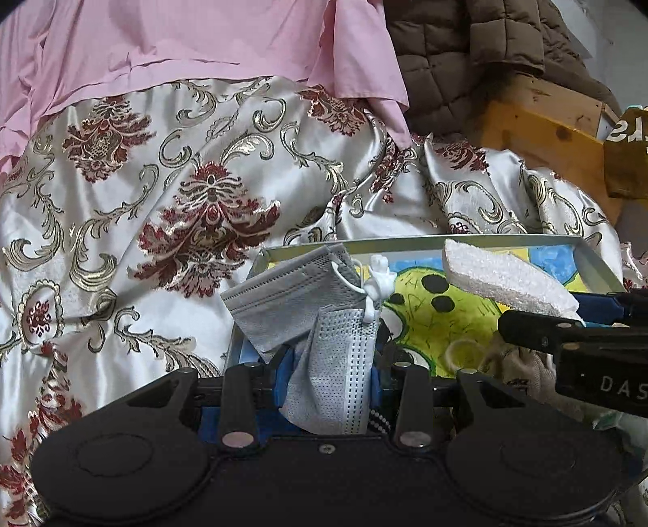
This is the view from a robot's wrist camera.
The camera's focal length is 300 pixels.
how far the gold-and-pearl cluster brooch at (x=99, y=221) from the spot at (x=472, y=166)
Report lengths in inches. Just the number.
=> Not in view.
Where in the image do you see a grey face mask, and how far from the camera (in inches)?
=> (x=300, y=308), 5.0 inches
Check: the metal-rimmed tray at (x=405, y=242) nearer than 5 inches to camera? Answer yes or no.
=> No.
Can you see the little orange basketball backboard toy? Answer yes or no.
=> No.
